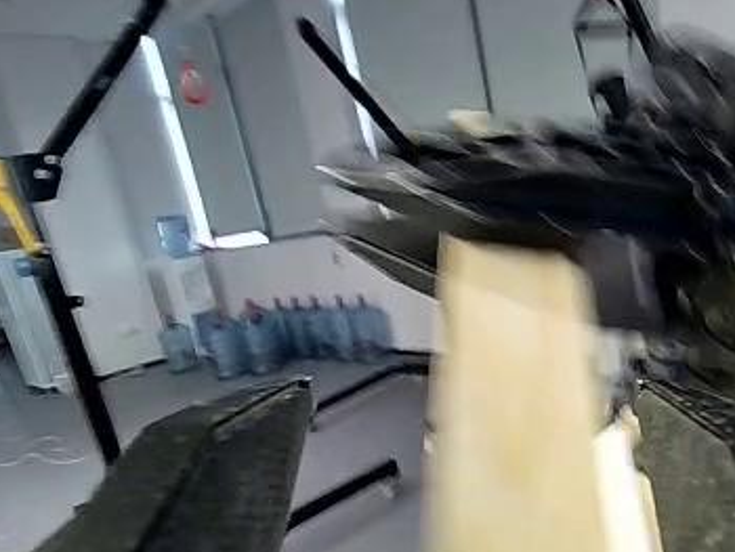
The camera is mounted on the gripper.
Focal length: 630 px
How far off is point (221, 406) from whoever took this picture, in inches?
approximately 3.3in
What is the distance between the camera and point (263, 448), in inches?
approximately 3.3in
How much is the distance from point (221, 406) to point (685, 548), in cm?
approximately 6.0cm
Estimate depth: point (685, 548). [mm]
approximately 67mm
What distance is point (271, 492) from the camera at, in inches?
approximately 3.3in
